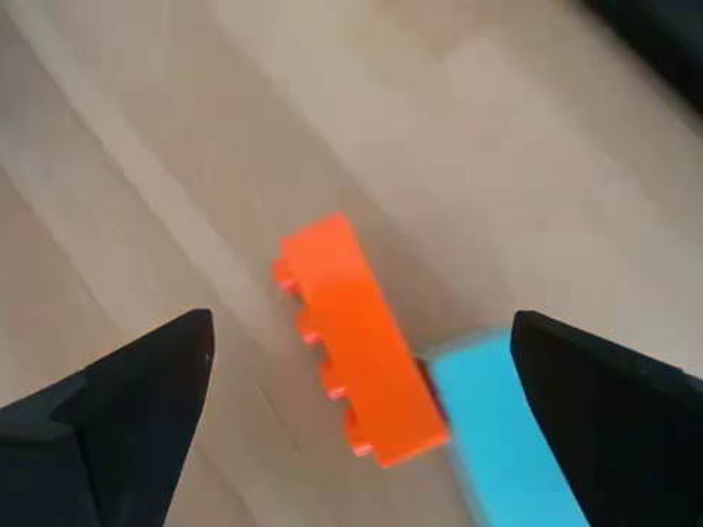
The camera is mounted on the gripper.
Sweeping your eyes right to left across the picture, which one do you see second, the mint block at [497, 425] or the orange brick at [355, 359]? Format: JSON
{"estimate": "the orange brick"}
In a mirrored copy of this image, which would be further left, the orange brick at [355, 359] or the mint block at [497, 425]? Format: JSON
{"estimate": "the mint block"}
